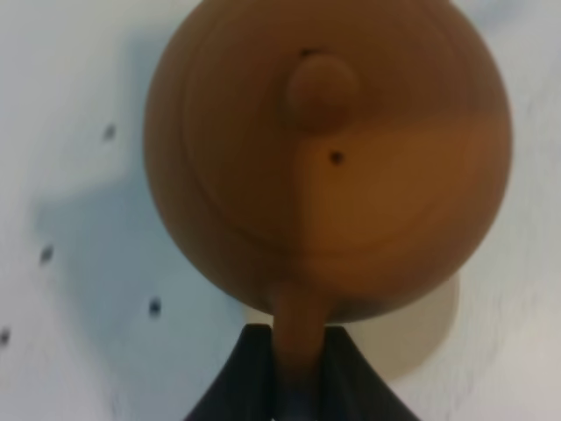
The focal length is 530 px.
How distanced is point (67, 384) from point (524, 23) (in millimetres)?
296

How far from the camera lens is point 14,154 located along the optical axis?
1.030ft

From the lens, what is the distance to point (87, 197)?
0.30 meters

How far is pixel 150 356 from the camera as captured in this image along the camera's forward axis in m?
0.28

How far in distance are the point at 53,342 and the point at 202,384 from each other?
0.279 feet

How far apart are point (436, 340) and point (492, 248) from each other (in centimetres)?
5.2

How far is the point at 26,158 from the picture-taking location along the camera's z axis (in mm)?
312

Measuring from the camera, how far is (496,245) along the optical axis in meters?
0.26

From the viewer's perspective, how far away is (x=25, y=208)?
0.999ft

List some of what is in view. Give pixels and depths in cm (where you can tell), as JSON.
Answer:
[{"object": "teapot", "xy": [329, 150]}, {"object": "disc", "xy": [422, 338], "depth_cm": 26.0}]

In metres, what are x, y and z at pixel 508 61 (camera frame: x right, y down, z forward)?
(0.113, -0.072, 0.266)

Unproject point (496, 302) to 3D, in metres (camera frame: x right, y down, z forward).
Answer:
(0.103, 0.045, 0.254)

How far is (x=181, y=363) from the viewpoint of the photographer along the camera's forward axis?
0.891 ft

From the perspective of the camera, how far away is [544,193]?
25.5 cm

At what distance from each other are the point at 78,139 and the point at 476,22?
0.22 meters
